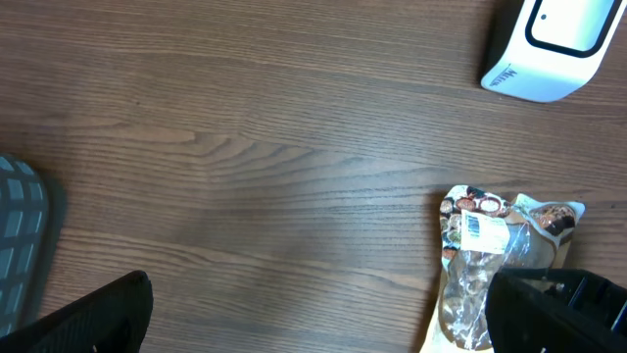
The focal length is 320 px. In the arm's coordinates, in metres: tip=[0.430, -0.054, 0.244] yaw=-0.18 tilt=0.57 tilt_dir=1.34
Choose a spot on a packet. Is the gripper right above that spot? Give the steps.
Packet: at (500, 231)
Where the gripper would land: (306, 234)
Offset right in the picture ≈ 0.203 m
Offset up in the picture ≈ 0.005 m
Picture right, in the arm's axes = (cos(yaw), sin(yaw)) = (cos(-0.18), sin(-0.18)) = (0.984, -0.179)
Picture up, in the arm's axes = (-sin(yaw), cos(yaw)) = (0.179, 0.984)
Move = offset right × picture right + offset up × picture up = 0.203 × (0.984, -0.179) + 0.005 × (0.179, 0.984) = (0.201, -0.031) m
Goal = tip + move = (0.430, -0.054) + (0.201, -0.031) = (0.631, -0.085) m
Distance to move = √(0.201² + (-0.031)²) = 0.203 m
Lined up (within 0.02 m)? 0.203 ≥ 0.02, so no
